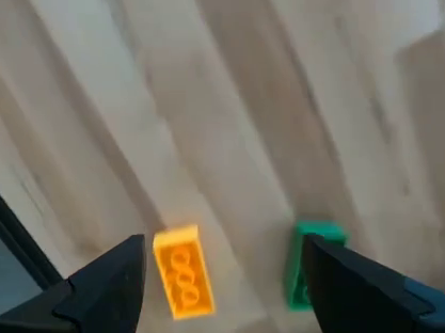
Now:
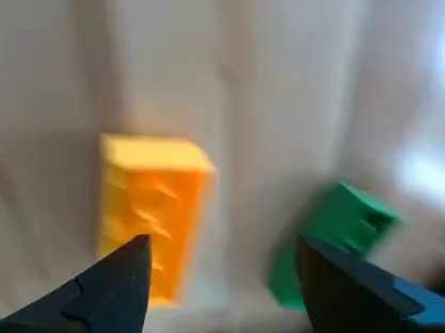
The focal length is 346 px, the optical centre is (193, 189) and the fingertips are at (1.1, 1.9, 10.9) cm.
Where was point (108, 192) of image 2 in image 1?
[157, 259]
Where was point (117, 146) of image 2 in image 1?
[158, 237]
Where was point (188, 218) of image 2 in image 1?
[200, 264]
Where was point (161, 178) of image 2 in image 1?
[181, 247]
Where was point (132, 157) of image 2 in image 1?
[165, 241]
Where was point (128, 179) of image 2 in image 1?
[165, 253]
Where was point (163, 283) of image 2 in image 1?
[201, 300]
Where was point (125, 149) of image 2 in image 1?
[161, 238]
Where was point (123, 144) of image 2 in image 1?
[161, 236]
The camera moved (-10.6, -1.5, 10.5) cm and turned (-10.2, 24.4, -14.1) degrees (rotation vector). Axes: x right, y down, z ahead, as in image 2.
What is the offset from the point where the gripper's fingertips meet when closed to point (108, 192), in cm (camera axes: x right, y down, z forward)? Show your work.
Same point in image 1: (157, 259)
Lens distortion: small
Without the rotation = (157, 259) rotated by (10.2, -24.4, 14.1) degrees = (-17, 170)
Disparity in x = -17 - 108 = -125 px
Pixels from centre = -17 - 193 = -210 px
Depth = (focal length * move right - pixels from centre * move ahead) / disparity = (346 * (-10.6) - (-210) * 10.5) / (-125) = (-3667.6 - (-2205)) / (-125) = -1462.6 / (-125) = 11.7 cm
Right of the camera = (x - centre x) * depth / focal length = (108 - 193) * 11.7 / 346 = -2.9 cm
Down from the camera = (y - centre y) * depth / focal length = (192 - 189) * 11.7 / 346 = 0.1 cm
Offset = (right, down, depth) - fingertips = (-2.9, 0.1, 11.7) - (1.1, 1.9, 10.9) = (-4.0, -1.8, 0.8) cm
Is that point where the fingertips would close? maybe
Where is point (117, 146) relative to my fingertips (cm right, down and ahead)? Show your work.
Same point in image 1: (158, 237)
Lens distortion: small
Without the rotation = (158, 237) rotated by (10.2, -24.4, 14.1) degrees = (-11, 146)
Disparity in x = -11 - 117 = -128 px
Pixels from centre = -11 - 193 = -204 px
Depth = (focal length * move right - pixels from centre * move ahead) / disparity = (346 * (-10.6) - (-204) * 10.5) / (-128) = (-3667.6 - (-2142)) / (-128) = -1525.6 / (-128) = 11.9 cm
Right of the camera = (x - centre x) * depth / focal length = (117 - 193) * 11.9 / 346 = -2.6 cm
Down from the camera = (y - centre y) * depth / focal length = (146 - 189) * 11.9 / 346 = -1.5 cm
Offset = (right, down, depth) - fingertips = (-2.6, -1.5, 11.9) - (1.1, 1.9, 10.9) = (-3.7, -3.4, 1.0) cm
Is that point where the fingertips would close? no
